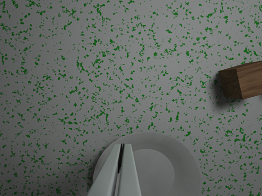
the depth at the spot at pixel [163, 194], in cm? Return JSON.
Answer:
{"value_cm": 25.7}
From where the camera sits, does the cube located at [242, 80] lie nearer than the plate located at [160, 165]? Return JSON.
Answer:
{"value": true}
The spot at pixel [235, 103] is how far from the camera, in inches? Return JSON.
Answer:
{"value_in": 9.6}
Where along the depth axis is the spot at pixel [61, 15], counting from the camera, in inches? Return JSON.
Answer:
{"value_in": 9.2}
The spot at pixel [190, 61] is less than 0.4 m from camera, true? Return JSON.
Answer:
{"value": true}
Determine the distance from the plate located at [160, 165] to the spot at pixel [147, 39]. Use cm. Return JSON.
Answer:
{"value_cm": 20.3}
